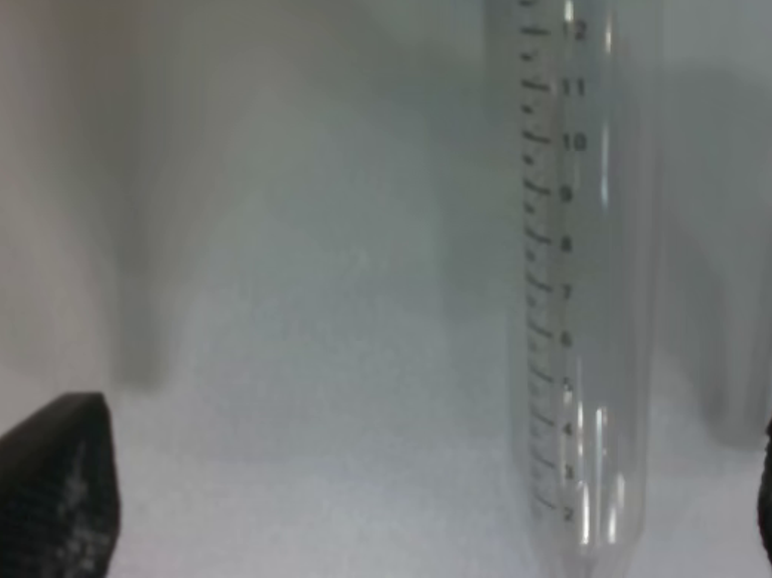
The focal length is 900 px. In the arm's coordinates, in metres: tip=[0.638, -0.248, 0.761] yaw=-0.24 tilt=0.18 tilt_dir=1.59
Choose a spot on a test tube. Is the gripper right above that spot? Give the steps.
Test tube: at (580, 239)
Going straight down, the gripper lands at: (430, 404)
Error right in the image: about 0.021 m
Error up in the image: about 0.026 m
Image right, in the arm's axes = (cos(yaw), sin(yaw)) = (cos(-0.24), sin(-0.24)) = (0.971, -0.238)
Image up, in the arm's axes = (-sin(yaw), cos(yaw)) = (0.238, 0.971)
Move = error right * image right + error up * image up = 0.021 * (0.971, -0.238) + 0.026 * (0.238, 0.971) = (0.027, 0.020) m
Target = tip + move = (0.638, -0.248) + (0.027, 0.020) = (0.665, -0.228) m
Length of the move = sqrt(0.027^2 + 0.020^2) = 0.034 m
Lined up (within 0.02 m)? 0.034 >= 0.02, so no
